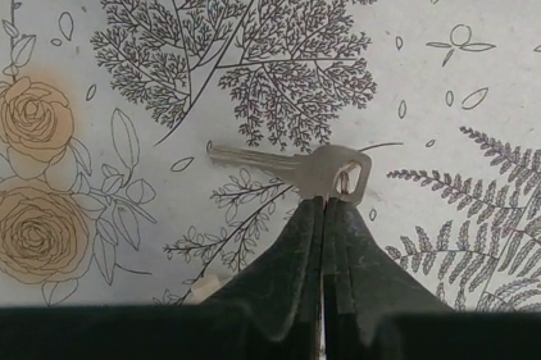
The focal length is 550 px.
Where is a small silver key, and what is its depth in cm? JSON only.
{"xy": [316, 171], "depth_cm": 18.4}
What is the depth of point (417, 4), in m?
0.171
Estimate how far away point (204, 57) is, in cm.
17.6
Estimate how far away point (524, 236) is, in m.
0.189
